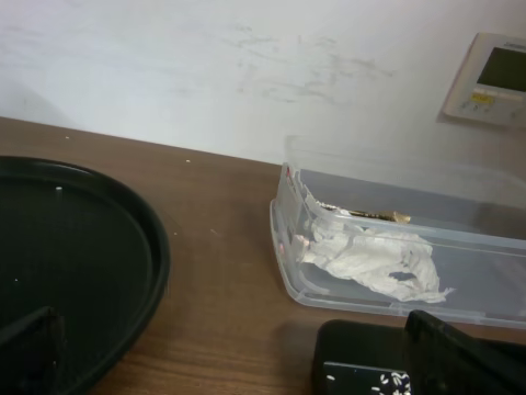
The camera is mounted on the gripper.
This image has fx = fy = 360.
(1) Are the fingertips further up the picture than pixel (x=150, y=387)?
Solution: Yes
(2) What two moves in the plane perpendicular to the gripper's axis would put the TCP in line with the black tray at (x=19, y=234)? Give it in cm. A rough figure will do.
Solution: Left by 22cm, then down by 11cm
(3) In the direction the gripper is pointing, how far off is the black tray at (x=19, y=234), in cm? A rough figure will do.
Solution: 24cm
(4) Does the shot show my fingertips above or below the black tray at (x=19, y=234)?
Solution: Below
